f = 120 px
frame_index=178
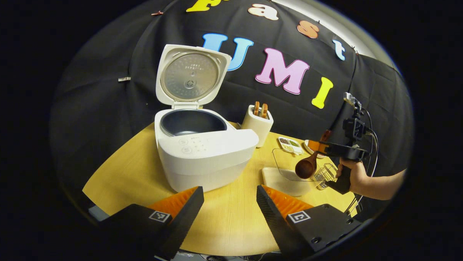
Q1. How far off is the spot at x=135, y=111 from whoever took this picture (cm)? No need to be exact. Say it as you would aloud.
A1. sixty-nine centimetres

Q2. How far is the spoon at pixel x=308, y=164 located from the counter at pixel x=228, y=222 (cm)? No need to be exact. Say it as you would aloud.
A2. thirty-one centimetres

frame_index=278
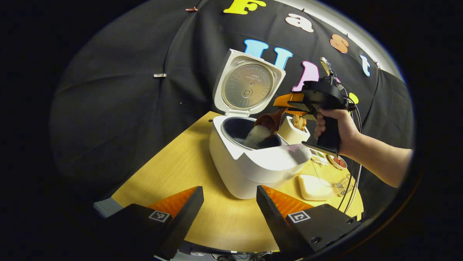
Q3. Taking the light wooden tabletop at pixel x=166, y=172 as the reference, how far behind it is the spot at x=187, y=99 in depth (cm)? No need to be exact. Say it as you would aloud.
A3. fifty centimetres

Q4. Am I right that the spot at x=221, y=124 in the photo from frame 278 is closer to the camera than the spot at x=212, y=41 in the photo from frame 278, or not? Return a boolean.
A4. true

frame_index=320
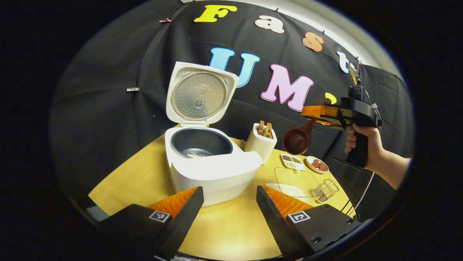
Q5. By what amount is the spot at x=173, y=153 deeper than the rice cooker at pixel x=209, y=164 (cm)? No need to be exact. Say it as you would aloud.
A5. six centimetres

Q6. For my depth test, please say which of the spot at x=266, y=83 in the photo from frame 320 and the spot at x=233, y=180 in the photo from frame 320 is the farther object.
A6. the spot at x=266, y=83 in the photo from frame 320

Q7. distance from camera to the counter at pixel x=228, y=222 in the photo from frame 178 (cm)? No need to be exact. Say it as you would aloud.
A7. twenty-three centimetres

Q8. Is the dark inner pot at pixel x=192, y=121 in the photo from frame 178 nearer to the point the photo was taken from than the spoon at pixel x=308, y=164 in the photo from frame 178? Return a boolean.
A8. false

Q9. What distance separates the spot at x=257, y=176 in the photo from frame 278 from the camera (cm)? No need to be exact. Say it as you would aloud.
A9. twenty-two centimetres

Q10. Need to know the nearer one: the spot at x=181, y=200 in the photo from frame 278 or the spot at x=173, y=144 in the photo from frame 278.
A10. the spot at x=181, y=200 in the photo from frame 278

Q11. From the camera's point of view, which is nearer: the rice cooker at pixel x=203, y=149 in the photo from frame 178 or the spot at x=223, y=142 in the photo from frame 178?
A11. the rice cooker at pixel x=203, y=149 in the photo from frame 178

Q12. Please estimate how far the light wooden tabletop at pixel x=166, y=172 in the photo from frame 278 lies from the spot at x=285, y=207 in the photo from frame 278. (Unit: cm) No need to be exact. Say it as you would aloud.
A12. thirty-four centimetres

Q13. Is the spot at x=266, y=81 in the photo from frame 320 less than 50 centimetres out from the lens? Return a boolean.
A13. false

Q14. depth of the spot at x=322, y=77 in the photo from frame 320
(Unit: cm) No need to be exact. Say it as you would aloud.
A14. sixty-seven centimetres

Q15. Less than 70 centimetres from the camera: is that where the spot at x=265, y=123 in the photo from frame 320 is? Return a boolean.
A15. false

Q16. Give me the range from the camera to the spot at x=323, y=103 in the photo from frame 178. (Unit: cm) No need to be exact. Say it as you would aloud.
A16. seventy-nine centimetres

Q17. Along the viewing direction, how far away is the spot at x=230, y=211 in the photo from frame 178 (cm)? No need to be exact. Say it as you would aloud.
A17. twenty-six centimetres

